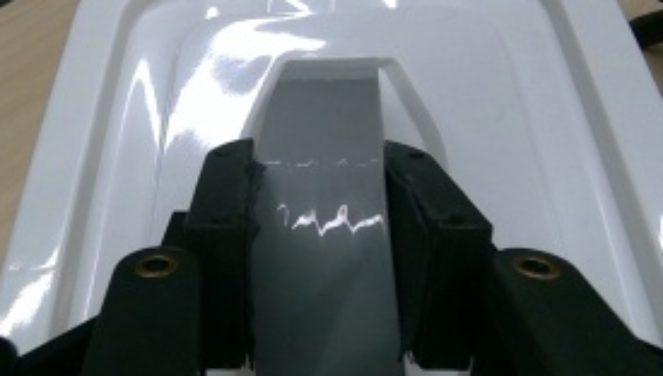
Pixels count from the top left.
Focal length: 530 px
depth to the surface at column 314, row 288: 9 centimeters
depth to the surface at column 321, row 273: 9 centimeters
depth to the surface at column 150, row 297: 7 centimeters
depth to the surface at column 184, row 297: 7 centimeters
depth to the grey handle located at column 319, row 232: 9 centimeters
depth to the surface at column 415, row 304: 9 centimeters
